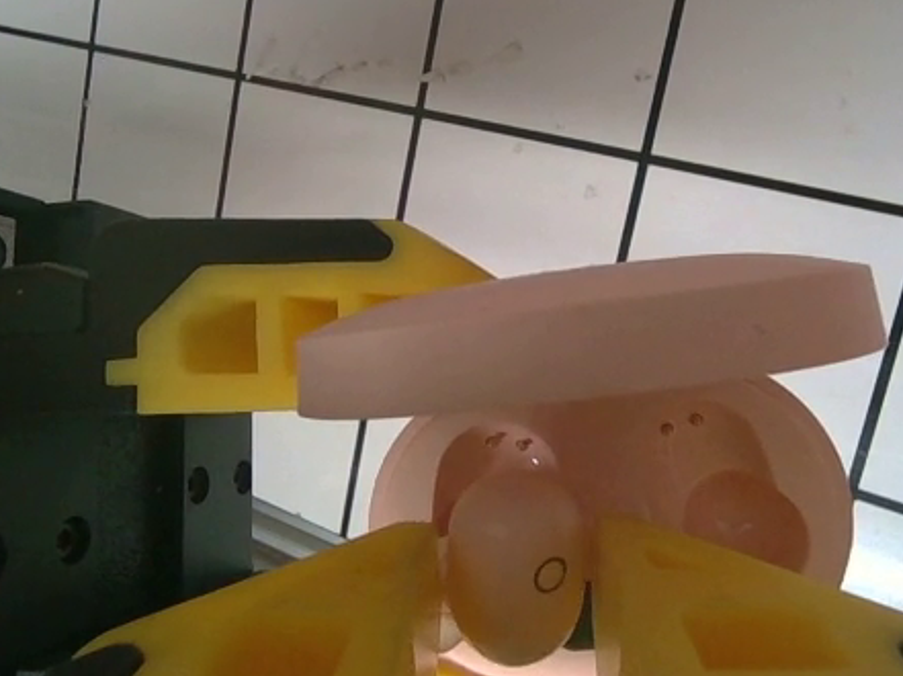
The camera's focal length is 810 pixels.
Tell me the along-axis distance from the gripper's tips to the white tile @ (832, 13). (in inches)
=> ~8.6 in.
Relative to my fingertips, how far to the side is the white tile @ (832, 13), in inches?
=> Right: 4.4 in.
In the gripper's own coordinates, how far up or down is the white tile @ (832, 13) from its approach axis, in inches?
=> Up: 1.0 in.
